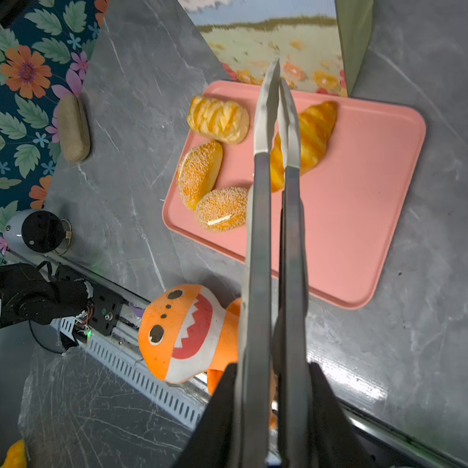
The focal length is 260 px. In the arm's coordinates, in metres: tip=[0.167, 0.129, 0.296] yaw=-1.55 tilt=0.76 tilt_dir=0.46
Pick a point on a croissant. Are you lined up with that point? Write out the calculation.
Croissant: pixel (218, 119)
Where the gripper would land if lowered vertically: (268, 376)
Error right in the image ≈ -0.179 m
Error up in the image ≈ 0.276 m
Image right, in the arm's axes = (cos(yaw), sin(yaw)) = (cos(-1.55), sin(-1.55)) = (0.021, -1.000)
Image up, in the arm's axes = (-sin(yaw), cos(yaw)) = (1.000, 0.021)
Move = error right × image right + error up × image up = -0.179 × (0.021, -1.000) + 0.276 × (1.000, 0.021) = (0.272, 0.185) m
Goal = tip + move = (0.167, 0.129) + (0.272, 0.185) = (0.439, 0.314) m
Length of the move = √(0.272² + 0.185²) = 0.329 m
Lined up (within 0.02 m)? 0.329 ≥ 0.02, so no
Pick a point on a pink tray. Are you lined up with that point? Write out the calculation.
Pink tray: pixel (353, 189)
Where the gripper would land if lowered vertically: (268, 376)
Error right in the image ≈ 0.016 m
Error up in the image ≈ 0.154 m
Image right, in the arm's axes = (cos(yaw), sin(yaw)) = (cos(-1.55), sin(-1.55)) = (0.021, -1.000)
Image up, in the arm's axes = (-sin(yaw), cos(yaw)) = (1.000, 0.021)
Move = error right × image right + error up × image up = 0.016 × (0.021, -1.000) + 0.154 × (1.000, 0.021) = (0.154, -0.013) m
Goal = tip + move = (0.167, 0.129) + (0.154, -0.013) = (0.321, 0.116) m
Length of the move = √(0.154² + (-0.013)²) = 0.155 m
Lined up (within 0.02 m)? 0.155 ≥ 0.02, so no
